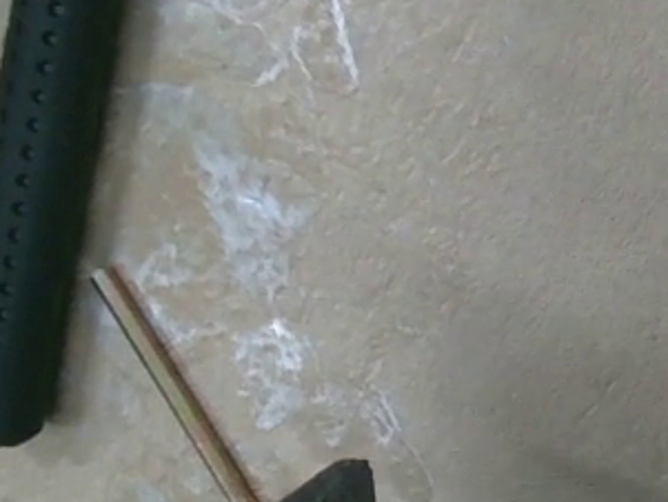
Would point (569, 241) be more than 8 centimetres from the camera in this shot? Yes.
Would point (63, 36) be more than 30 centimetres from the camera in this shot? No.
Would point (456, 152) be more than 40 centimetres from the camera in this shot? No.
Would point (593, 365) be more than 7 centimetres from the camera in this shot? Yes.
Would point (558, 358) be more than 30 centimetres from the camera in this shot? No.
